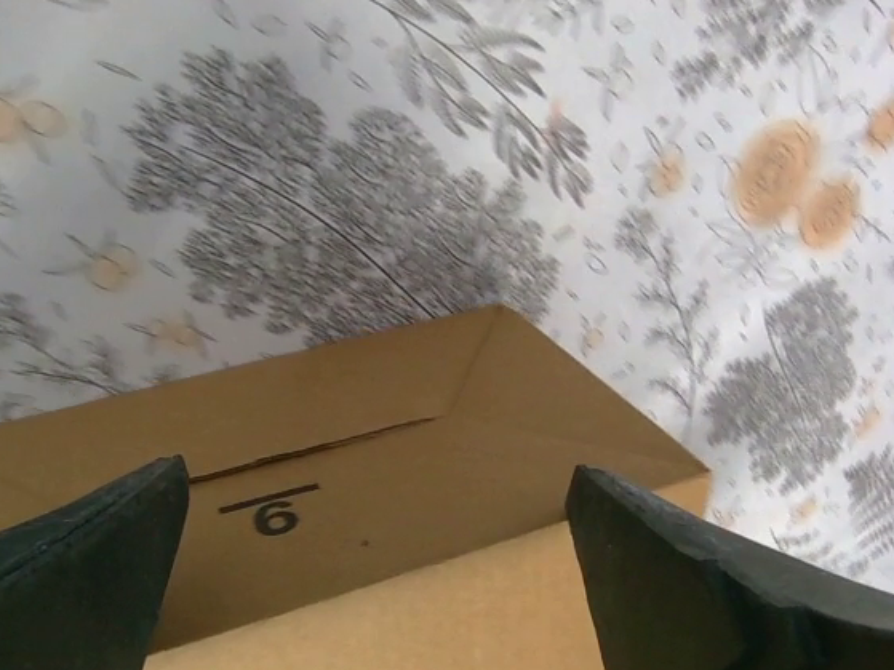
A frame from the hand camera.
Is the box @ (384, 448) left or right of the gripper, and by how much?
right by 0.2 cm
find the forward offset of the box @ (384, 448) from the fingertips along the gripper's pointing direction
2.5 cm
